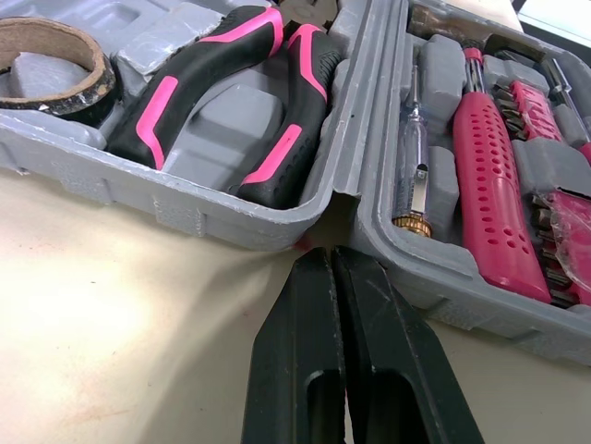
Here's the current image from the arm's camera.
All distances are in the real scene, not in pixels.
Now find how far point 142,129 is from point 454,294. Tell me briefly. Going straight from point 454,294 to point 142,129 covers 3.4 in.
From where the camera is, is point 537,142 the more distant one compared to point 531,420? yes
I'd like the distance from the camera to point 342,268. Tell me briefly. By my estimate, point 342,268 is 3.3 in from the camera.
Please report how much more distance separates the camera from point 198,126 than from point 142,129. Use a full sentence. The depth gap between point 142,129 and the farther point 198,126 is 1.0 in.
